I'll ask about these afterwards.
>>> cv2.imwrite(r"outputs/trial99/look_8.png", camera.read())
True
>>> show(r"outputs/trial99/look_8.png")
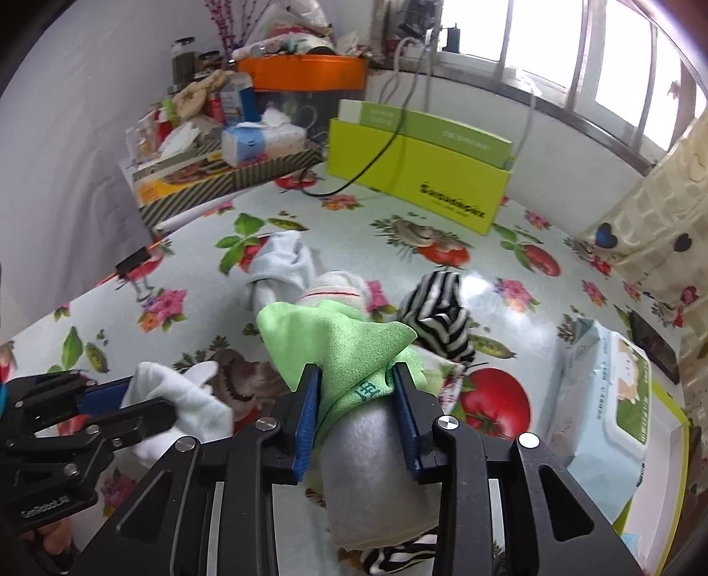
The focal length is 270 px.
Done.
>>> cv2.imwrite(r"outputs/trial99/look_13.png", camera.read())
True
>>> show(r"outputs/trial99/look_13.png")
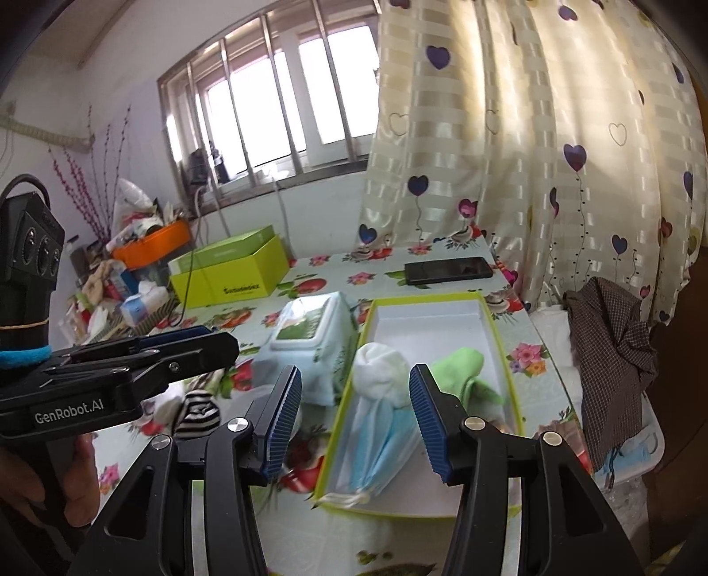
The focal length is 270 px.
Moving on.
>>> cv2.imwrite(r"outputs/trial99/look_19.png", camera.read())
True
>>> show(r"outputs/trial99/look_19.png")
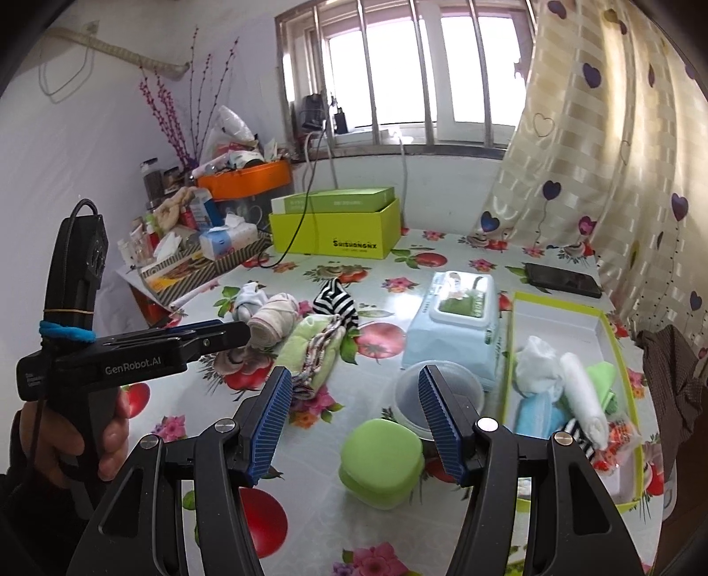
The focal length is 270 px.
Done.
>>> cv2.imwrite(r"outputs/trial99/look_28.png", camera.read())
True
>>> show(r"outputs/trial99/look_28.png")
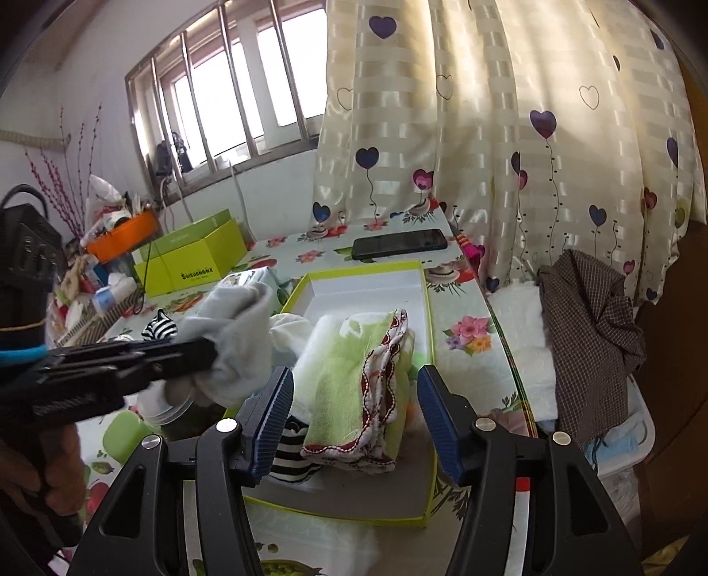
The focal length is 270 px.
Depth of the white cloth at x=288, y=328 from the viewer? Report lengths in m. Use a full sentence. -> The camera sees the white cloth at x=288, y=328 at a depth of 0.215 m.
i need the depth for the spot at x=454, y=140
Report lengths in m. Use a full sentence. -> The distance between the lens and the spot at x=454, y=140 is 0.431 m.
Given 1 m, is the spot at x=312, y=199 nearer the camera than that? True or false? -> True.
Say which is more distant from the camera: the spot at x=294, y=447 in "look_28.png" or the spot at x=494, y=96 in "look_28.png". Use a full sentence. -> Between the spot at x=294, y=447 in "look_28.png" and the spot at x=494, y=96 in "look_28.png", the more distant from the lens is the spot at x=494, y=96 in "look_28.png".
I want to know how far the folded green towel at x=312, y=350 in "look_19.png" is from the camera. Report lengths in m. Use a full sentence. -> From where the picture was taken, the folded green towel at x=312, y=350 in "look_19.png" is about 0.273 m away.
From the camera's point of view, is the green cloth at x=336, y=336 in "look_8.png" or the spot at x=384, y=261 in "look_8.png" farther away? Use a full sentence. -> Between the spot at x=384, y=261 in "look_8.png" and the green cloth at x=336, y=336 in "look_8.png", the one lying at greater depth is the spot at x=384, y=261 in "look_8.png".
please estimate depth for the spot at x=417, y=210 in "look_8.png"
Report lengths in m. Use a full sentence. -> Seen from the camera, the spot at x=417, y=210 in "look_8.png" lies at a depth of 0.352 m.
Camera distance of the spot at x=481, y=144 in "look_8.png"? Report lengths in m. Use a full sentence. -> The camera sees the spot at x=481, y=144 in "look_8.png" at a depth of 0.260 m.
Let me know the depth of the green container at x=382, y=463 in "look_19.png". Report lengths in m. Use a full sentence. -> The range from the camera to the green container at x=382, y=463 in "look_19.png" is 0.145 m.
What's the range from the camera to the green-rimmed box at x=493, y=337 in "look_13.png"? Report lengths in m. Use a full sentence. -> In camera coordinates, the green-rimmed box at x=493, y=337 in "look_13.png" has a depth of 0.276 m.
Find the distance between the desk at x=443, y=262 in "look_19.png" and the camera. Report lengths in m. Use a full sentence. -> The z-distance from the camera to the desk at x=443, y=262 in "look_19.png" is 0.505 m.
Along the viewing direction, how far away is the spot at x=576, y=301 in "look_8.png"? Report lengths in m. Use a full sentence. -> Relative to the camera, the spot at x=576, y=301 in "look_8.png" sits at a depth of 0.265 m.
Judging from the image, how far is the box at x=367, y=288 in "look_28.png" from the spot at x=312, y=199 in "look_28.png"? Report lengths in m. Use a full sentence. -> The real-world distance between the box at x=367, y=288 in "look_28.png" and the spot at x=312, y=199 in "look_28.png" is approximately 0.329 m.
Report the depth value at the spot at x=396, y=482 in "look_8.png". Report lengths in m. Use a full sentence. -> Measured from the camera, the spot at x=396, y=482 in "look_8.png" is 0.083 m away.
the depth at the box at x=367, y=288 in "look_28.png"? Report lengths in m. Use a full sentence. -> The distance from the camera to the box at x=367, y=288 in "look_28.png" is 0.354 m.
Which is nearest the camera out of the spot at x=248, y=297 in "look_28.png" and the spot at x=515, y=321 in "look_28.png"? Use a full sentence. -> The nearer to the camera, of the spot at x=248, y=297 in "look_28.png" and the spot at x=515, y=321 in "look_28.png", is the spot at x=248, y=297 in "look_28.png".
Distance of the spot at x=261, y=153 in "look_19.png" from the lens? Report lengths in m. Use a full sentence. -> Looking through the camera, the spot at x=261, y=153 in "look_19.png" is about 0.728 m away.
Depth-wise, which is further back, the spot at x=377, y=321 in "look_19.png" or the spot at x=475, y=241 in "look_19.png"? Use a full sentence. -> Of the spot at x=377, y=321 in "look_19.png" and the spot at x=475, y=241 in "look_19.png", the more distant from the viewpoint is the spot at x=475, y=241 in "look_19.png".
